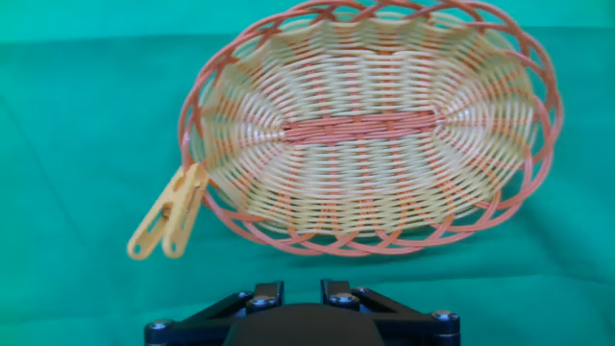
From where the picture was taken, the clamp at pixel (x=169, y=220) is about 8.8 inches away.
The distance between the camera and pixel (x=139, y=156) comes out to 11.5 inches.
Pixel (x=27, y=133) sits 11.4 inches from the camera.
The camera sees pixel (x=41, y=314) at a depth of 12.2 inches.
Pixel (x=40, y=153) appears at a camera distance of 11.5 inches.
Of pixel (x=332, y=33) and pixel (x=161, y=258), the camera is closer to pixel (x=332, y=33).
The camera sees pixel (x=65, y=266) at a depth of 12.0 inches.
The 3D distance between the clamp at pixel (x=169, y=220) and pixel (x=27, y=133) comes to 5.6 inches.
